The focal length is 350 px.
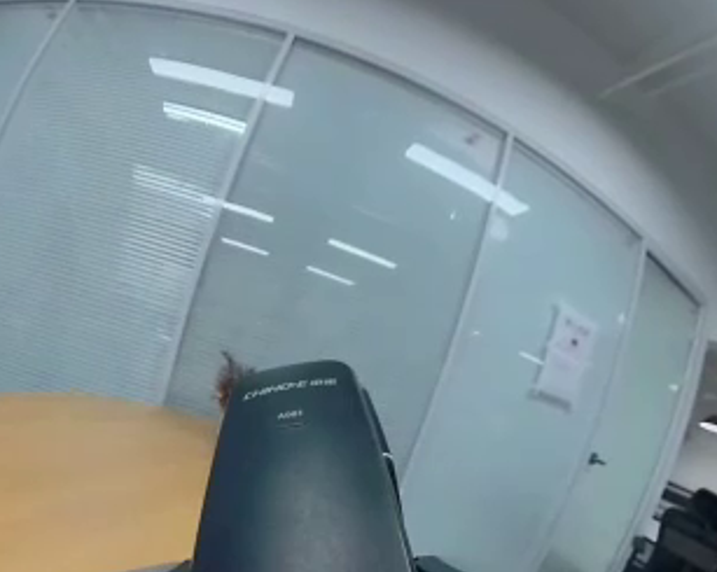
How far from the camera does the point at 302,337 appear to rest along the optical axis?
1.297 metres

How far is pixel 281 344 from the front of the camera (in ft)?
4.171

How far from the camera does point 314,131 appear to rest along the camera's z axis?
1.401 meters

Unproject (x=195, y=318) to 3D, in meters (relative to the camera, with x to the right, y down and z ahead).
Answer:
(-0.585, 0.098, 1.188)

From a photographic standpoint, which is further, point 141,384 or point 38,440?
point 141,384

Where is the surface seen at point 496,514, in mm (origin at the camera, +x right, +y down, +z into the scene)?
(753, 1111, 1517)

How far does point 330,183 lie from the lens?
4.577ft

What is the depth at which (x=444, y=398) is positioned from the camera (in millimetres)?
1459

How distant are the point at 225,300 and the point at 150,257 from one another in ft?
1.043

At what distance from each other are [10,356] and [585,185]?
273.9cm

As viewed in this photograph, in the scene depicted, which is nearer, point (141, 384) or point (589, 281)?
point (141, 384)

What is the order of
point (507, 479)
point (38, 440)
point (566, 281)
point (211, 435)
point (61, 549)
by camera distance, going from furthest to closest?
point (566, 281), point (507, 479), point (211, 435), point (38, 440), point (61, 549)

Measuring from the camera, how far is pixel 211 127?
1287 millimetres

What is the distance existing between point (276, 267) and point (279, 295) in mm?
104

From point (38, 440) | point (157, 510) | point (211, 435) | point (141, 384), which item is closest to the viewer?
point (157, 510)

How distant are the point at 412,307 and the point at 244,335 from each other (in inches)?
26.41

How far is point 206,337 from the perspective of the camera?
119.2 centimetres

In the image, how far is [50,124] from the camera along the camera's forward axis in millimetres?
1100

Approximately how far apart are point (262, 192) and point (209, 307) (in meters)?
0.470

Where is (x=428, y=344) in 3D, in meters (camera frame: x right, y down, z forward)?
(0.292, 0.232, 1.451)

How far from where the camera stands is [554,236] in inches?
67.65

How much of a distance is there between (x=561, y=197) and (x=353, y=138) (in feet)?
3.539

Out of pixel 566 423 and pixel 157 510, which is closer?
pixel 157 510
